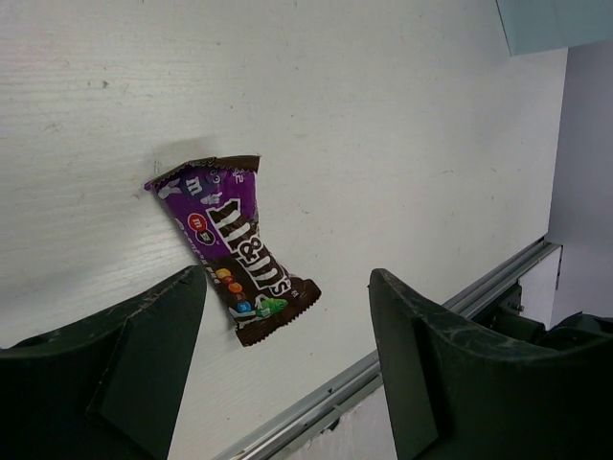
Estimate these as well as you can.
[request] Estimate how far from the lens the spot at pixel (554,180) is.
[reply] 67.3 cm
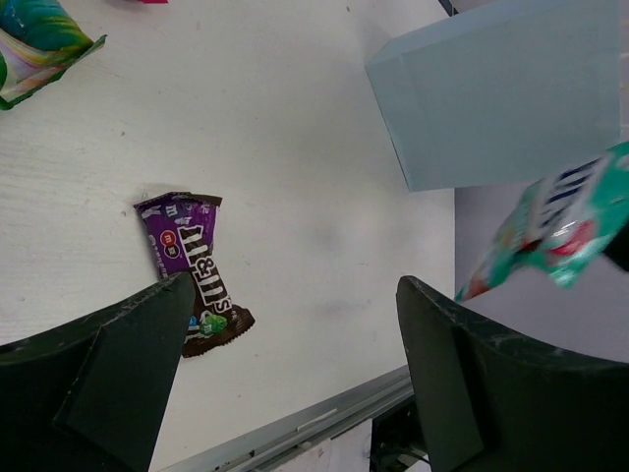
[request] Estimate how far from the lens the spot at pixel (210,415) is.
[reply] 32.1 cm
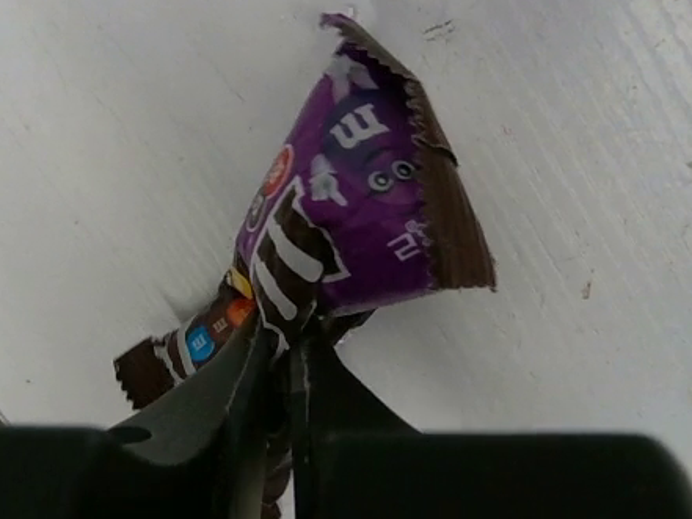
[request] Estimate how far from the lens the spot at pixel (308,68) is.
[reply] 14.1 cm
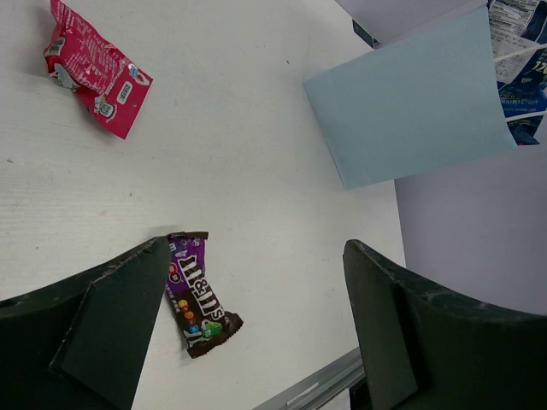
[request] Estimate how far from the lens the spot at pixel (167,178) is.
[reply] 34.7 cm
